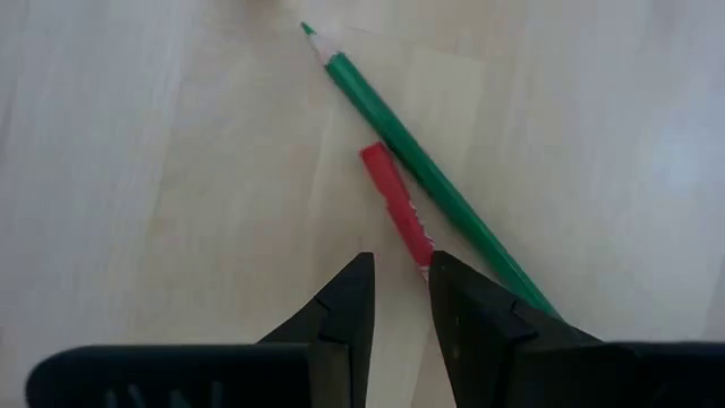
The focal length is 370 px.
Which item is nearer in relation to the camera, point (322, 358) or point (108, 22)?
point (322, 358)

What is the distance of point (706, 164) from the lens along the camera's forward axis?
12.6cm

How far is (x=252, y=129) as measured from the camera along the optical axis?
0.383ft

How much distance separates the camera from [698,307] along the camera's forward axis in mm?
129

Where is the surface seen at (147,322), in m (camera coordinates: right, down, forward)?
(-0.071, 0.037, 0.119)

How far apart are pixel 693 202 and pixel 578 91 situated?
0.188 feet

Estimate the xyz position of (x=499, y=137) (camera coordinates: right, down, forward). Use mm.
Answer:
(44, -23, 121)

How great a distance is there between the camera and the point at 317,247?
120 millimetres

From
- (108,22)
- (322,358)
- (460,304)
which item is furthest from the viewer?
(108,22)

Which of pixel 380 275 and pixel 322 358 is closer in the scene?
pixel 322 358

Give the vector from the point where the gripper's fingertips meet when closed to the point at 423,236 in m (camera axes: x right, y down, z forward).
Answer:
(0.009, -0.010, 0.010)

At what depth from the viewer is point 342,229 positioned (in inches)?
4.74

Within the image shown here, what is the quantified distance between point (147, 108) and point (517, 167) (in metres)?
0.121

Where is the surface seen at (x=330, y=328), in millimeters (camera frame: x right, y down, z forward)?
(-6, 21, 63)

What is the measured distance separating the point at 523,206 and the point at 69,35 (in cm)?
15.4

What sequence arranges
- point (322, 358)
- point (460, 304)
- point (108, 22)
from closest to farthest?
1. point (322, 358)
2. point (460, 304)
3. point (108, 22)

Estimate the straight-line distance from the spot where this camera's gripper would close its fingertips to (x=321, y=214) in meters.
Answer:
0.031

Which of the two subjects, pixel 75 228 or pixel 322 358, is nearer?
pixel 322 358

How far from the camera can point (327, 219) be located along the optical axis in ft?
0.393

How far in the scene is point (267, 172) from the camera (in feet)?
0.387

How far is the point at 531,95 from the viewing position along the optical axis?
12.1cm

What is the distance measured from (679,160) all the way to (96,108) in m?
0.194

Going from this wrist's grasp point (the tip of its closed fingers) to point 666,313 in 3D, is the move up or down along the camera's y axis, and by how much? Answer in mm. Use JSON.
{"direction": "down", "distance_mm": 18}

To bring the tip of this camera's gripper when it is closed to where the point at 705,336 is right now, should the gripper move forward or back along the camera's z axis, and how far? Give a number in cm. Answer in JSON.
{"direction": "forward", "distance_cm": 2.1}

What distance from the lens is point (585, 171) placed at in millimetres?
124

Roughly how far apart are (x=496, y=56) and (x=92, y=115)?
13.0 cm

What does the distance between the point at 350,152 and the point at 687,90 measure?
0.384 ft
